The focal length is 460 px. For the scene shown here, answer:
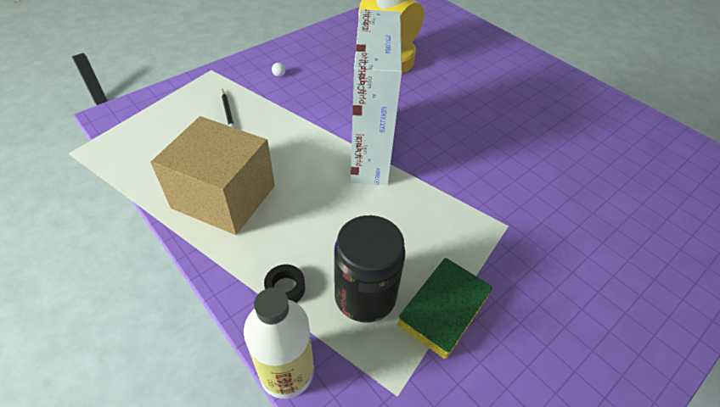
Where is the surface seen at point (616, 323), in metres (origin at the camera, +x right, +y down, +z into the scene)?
(0.332, 0.155, 0.589)

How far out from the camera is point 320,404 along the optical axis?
51.1 centimetres

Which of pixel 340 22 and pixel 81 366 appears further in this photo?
pixel 81 366

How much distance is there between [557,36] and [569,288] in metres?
2.413

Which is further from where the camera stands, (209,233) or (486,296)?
(209,233)

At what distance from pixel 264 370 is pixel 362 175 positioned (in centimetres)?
35.0

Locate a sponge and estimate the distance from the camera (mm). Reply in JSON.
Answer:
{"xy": [444, 307], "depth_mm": 565}

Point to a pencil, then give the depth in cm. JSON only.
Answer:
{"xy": [227, 109], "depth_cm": 82.2}

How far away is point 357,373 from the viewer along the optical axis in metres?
0.535

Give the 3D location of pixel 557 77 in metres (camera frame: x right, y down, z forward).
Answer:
(0.409, -0.261, 0.944)

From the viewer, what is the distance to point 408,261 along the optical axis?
638 millimetres

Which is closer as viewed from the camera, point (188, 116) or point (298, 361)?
point (298, 361)

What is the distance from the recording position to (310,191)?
715 millimetres

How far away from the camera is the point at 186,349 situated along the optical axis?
135.6 cm

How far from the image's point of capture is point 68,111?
2.030 metres

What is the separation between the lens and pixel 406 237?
664mm

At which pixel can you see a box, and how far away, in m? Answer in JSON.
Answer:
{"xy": [216, 174], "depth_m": 0.596}

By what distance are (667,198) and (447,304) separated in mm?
442

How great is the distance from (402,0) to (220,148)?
0.449m

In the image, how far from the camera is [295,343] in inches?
16.84
